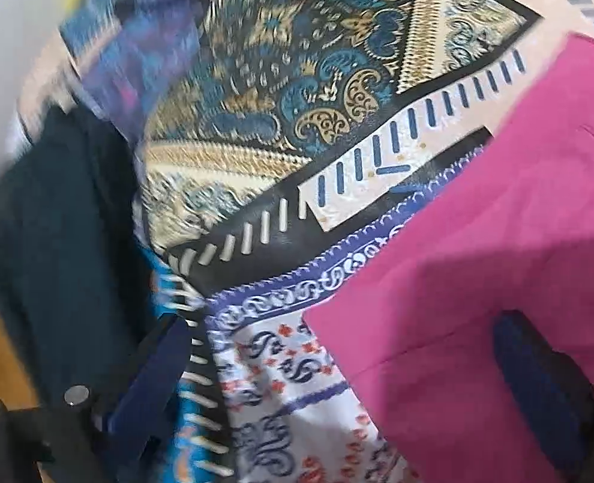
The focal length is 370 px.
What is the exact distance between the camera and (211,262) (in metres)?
0.166

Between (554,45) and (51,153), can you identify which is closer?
(554,45)

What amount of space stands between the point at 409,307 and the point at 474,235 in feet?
0.108

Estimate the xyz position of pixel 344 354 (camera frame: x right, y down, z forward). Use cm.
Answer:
(1.6, 3.9, 12.1)

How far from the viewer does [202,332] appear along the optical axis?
16.4cm

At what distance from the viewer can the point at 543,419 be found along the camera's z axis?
6.7 centimetres

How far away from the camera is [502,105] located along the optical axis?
139 millimetres

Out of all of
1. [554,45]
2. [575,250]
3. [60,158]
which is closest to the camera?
[575,250]

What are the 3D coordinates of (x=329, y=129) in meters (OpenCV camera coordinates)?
(0.014, -0.052, 0.165)

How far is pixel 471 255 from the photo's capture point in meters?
0.111

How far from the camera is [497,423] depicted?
8.5 cm

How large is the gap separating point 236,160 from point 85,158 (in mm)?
140

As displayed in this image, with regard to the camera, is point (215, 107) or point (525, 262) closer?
point (525, 262)

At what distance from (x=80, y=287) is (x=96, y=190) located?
0.204 feet

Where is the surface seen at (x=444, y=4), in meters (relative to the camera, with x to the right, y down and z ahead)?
(0.081, -0.134, 0.165)

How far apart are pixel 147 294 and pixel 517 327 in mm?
177

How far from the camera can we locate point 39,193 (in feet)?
0.850

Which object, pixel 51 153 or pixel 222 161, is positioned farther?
pixel 51 153

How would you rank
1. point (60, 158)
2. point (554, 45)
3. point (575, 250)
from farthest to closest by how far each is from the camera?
point (60, 158)
point (554, 45)
point (575, 250)

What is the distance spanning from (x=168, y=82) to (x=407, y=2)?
0.171 metres

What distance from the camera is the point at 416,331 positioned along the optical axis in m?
0.112

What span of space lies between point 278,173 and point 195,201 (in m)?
0.046

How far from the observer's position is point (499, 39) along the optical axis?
0.484ft
